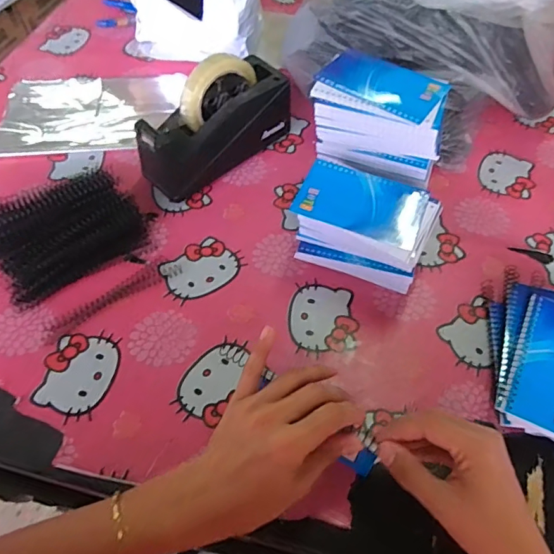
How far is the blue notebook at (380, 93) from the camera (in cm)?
51.4
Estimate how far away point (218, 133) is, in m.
0.56
